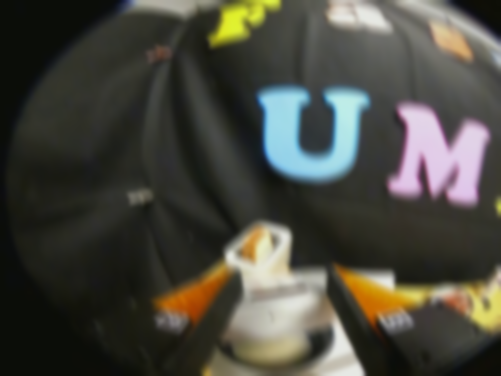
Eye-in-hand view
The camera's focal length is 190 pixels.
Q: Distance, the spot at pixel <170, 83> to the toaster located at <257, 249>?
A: 0.813 m.
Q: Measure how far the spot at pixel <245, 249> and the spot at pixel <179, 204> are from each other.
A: 0.457 m.
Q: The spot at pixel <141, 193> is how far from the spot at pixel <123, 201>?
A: 0.098 m.
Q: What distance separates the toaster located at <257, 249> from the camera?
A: 0.419 m.
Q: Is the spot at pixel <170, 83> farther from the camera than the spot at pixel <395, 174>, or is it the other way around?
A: The spot at pixel <170, 83>.
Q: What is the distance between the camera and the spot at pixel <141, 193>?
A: 0.747 m.
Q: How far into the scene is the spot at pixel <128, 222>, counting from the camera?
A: 0.697 m.
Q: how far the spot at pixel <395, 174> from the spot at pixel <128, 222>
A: 0.998 m.
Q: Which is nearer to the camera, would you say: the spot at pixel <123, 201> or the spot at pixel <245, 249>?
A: The spot at pixel <245, 249>.
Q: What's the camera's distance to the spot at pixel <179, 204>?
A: 0.767 m.
